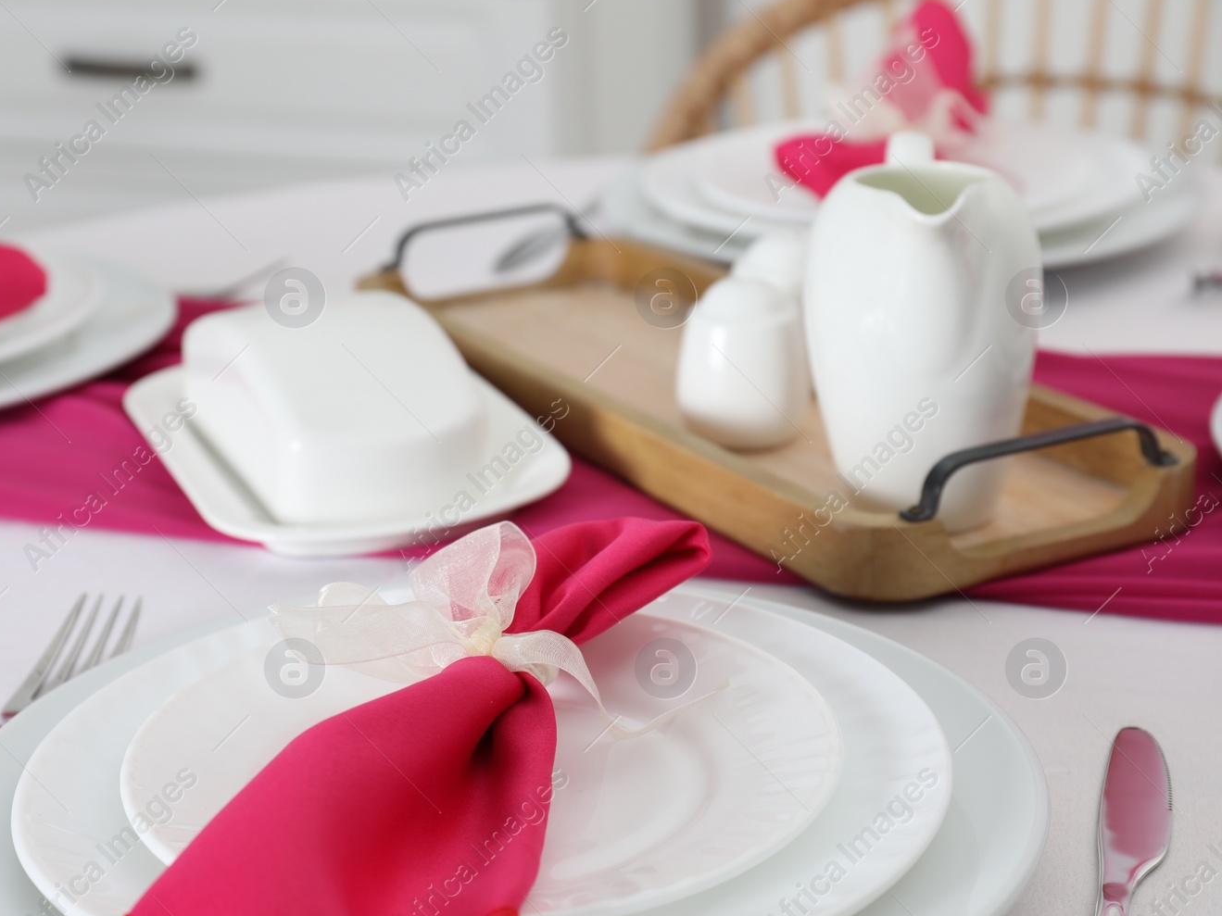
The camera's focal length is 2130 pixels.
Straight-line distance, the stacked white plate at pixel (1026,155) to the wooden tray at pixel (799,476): 34.5cm.
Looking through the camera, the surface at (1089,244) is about 94.5cm away.
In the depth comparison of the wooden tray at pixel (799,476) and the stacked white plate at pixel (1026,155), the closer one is the wooden tray.
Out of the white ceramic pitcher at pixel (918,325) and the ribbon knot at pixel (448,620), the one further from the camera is the white ceramic pitcher.
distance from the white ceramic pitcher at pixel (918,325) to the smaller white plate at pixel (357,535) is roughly 19.6cm
